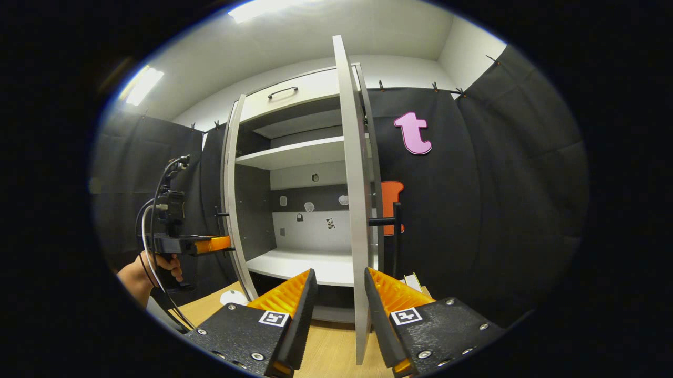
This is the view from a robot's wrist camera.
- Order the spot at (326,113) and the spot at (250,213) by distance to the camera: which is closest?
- The spot at (326,113).
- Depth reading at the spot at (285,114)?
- 50.0 cm.
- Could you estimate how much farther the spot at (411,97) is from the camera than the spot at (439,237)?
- 10.5 cm.
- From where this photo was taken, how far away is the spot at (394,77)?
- 91.1 cm.
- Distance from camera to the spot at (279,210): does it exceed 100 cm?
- No.
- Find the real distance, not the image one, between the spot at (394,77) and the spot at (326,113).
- 89.6 cm.
